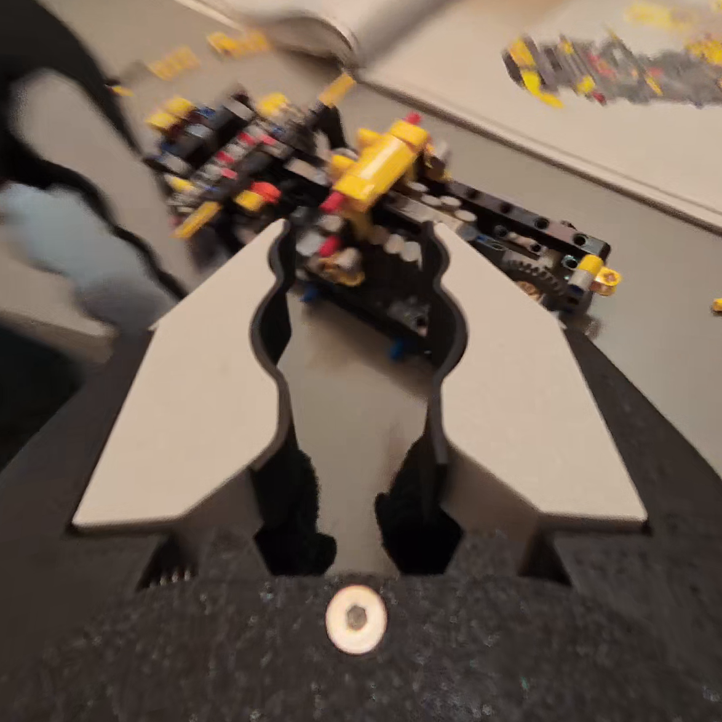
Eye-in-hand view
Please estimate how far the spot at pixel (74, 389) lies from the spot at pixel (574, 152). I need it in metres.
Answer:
Looks like 0.259 metres.
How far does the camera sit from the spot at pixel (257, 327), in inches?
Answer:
Looks like 3.7 inches.
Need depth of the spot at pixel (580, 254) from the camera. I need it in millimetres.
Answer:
Maybe 189 millimetres.
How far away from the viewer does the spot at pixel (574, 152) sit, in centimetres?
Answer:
I'd estimate 23.6 centimetres.
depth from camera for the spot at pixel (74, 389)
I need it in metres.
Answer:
I'd estimate 0.215 metres.
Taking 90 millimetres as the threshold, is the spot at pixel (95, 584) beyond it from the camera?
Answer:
No
